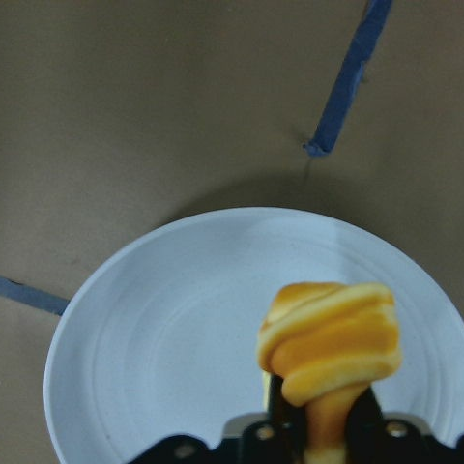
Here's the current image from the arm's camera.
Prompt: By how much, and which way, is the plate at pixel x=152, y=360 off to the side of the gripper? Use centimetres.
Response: 7.8 centimetres left to line up with the plate at pixel x=152, y=360.

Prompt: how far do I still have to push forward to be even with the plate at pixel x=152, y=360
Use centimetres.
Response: The plate at pixel x=152, y=360: 6.5 centimetres.

